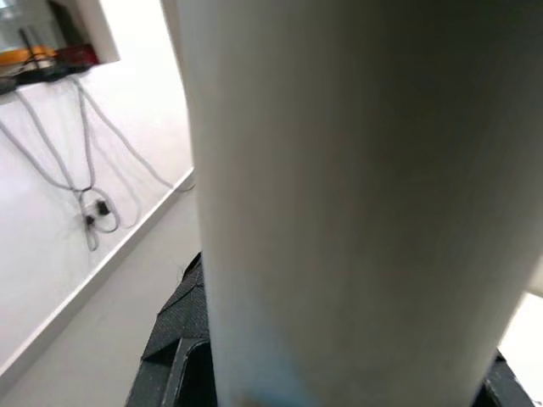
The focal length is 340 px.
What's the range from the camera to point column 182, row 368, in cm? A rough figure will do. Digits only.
6
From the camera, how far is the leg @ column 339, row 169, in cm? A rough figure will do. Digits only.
4
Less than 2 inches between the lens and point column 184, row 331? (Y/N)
N
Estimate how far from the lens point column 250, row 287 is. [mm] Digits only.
52
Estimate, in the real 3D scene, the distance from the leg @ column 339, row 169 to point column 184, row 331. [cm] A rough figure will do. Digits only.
5
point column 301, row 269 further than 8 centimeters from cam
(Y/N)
N
